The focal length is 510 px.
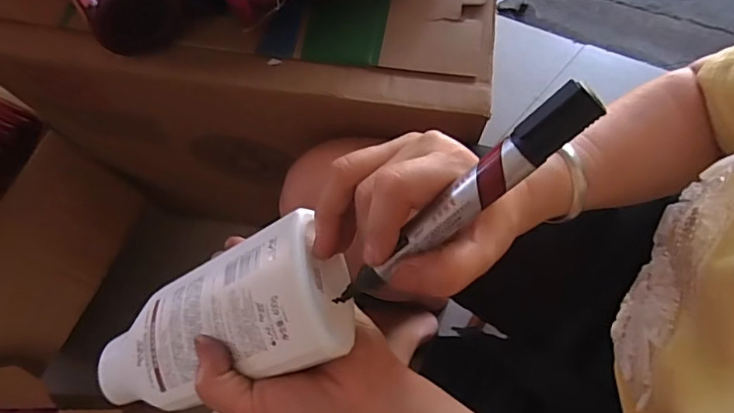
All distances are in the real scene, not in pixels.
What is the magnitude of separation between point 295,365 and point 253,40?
0.307m

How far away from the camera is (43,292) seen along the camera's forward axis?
2.173ft

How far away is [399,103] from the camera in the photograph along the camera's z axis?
1.427ft

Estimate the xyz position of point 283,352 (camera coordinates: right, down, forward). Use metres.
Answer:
(-0.042, 0.073, 0.258)

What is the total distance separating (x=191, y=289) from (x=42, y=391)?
0.462 m

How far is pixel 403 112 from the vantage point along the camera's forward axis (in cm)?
44.2

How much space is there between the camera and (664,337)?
0.290 metres

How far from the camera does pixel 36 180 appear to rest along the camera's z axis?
26.25 inches

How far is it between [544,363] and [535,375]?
13mm

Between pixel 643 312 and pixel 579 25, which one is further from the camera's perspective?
pixel 579 25

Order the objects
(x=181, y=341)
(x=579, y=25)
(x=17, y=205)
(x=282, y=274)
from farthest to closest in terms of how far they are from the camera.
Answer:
(x=579, y=25) > (x=17, y=205) > (x=181, y=341) > (x=282, y=274)

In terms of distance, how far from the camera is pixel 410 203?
9.01 inches

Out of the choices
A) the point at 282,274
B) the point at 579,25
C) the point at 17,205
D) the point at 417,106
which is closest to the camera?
the point at 282,274

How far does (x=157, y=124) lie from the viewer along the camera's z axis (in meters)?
0.543

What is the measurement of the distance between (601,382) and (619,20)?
897 millimetres

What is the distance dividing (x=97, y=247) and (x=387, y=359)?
0.565 m

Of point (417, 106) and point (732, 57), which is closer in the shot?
point (732, 57)

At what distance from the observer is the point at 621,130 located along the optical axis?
326 mm

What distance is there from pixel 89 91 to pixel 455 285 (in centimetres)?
42.7

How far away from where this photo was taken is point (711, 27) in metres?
1.023

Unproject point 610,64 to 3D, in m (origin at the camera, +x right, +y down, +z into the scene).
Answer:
(0.482, -0.280, 0.986)

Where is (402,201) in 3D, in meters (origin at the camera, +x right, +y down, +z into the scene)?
(0.016, -0.002, 0.227)

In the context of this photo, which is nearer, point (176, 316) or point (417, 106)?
point (176, 316)
